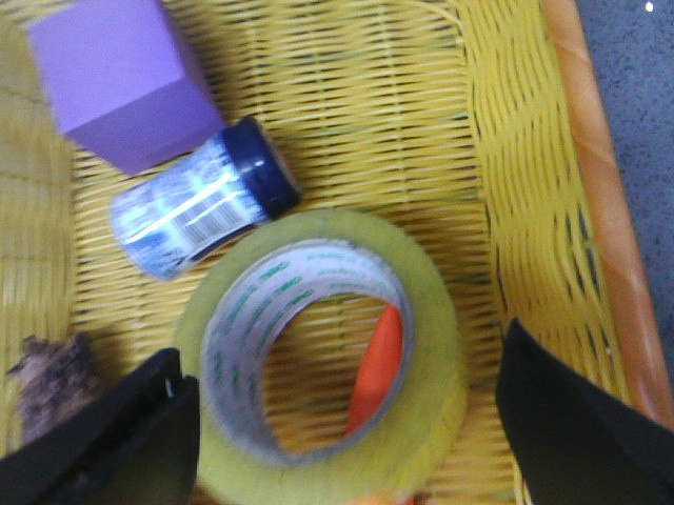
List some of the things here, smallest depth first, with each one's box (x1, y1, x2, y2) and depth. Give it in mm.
clear tape roll: [177, 209, 468, 505], 213 mm
red plastic object: [345, 305, 402, 435], 225 mm
purple cube: [28, 0, 224, 175], 225 mm
blue white battery: [111, 117, 301, 281], 228 mm
yellow woven basket: [0, 0, 674, 505], 260 mm

